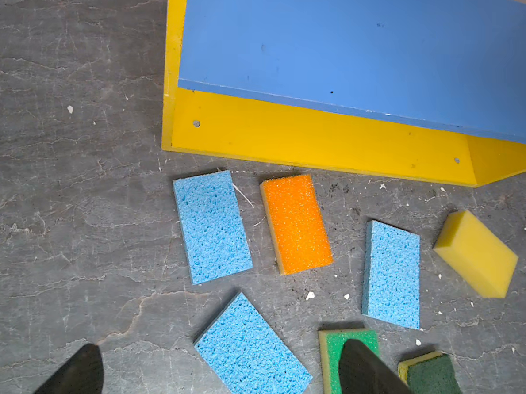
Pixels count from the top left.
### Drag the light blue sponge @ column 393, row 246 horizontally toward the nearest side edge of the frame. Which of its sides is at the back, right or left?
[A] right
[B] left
B

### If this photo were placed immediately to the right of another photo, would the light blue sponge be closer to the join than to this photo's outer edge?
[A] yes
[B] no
B

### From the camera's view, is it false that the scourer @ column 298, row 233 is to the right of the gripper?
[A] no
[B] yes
A

